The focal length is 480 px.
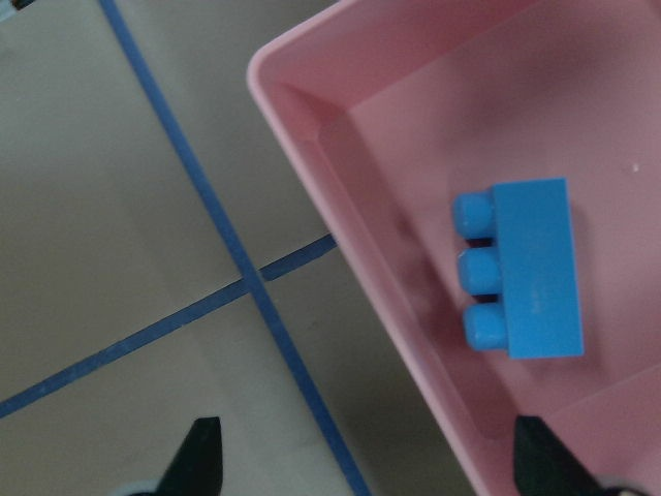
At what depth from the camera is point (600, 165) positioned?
0.27 metres

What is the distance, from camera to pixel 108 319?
31.4 centimetres

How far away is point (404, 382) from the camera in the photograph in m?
0.29

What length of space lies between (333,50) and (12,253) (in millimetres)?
257

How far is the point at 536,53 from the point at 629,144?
0.238 ft

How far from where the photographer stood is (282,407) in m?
0.30

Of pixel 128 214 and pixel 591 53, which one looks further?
pixel 128 214

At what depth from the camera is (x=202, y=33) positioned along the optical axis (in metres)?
0.29

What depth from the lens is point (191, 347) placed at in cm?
30.9

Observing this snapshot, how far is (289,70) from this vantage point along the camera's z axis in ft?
0.67

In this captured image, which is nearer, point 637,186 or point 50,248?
point 637,186

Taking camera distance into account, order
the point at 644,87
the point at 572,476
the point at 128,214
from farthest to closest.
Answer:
the point at 128,214
the point at 644,87
the point at 572,476

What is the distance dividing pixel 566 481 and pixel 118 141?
300 mm

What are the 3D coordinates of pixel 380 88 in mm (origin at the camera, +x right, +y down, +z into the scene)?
(24, -91, 279)

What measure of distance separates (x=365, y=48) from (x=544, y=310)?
159 mm

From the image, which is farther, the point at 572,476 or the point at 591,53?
the point at 591,53

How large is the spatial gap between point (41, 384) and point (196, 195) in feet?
0.55

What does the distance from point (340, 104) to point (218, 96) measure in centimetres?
7.9

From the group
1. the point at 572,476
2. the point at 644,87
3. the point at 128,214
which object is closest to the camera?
the point at 572,476

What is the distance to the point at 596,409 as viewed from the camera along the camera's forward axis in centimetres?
28.0

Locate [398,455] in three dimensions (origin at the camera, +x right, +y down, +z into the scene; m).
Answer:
(0.037, 0.129, 0.298)

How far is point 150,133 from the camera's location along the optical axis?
0.30m

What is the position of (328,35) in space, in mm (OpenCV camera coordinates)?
(-4, -85, 194)
